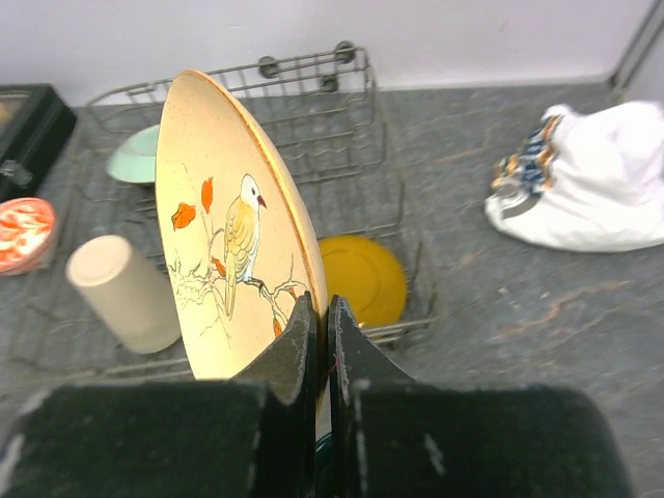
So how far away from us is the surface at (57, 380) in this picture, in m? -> 0.47 m
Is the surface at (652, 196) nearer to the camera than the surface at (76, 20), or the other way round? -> The surface at (652, 196)
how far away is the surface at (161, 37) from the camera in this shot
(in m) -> 0.65 m
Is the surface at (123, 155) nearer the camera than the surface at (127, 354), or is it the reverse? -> The surface at (127, 354)
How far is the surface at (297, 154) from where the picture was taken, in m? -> 0.63 m
